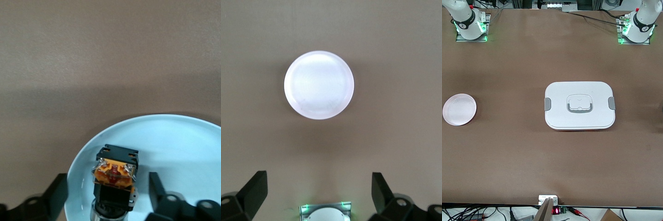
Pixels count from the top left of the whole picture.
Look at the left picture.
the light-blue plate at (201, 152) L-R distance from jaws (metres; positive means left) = -0.080
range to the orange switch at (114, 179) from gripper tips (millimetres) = 25
